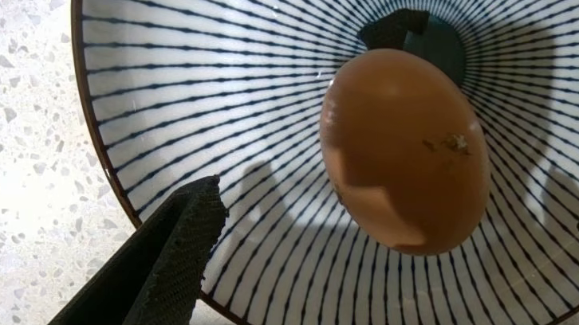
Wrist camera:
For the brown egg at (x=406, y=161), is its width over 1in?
Yes.
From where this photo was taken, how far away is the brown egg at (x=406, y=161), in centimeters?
Approx. 12.1cm.
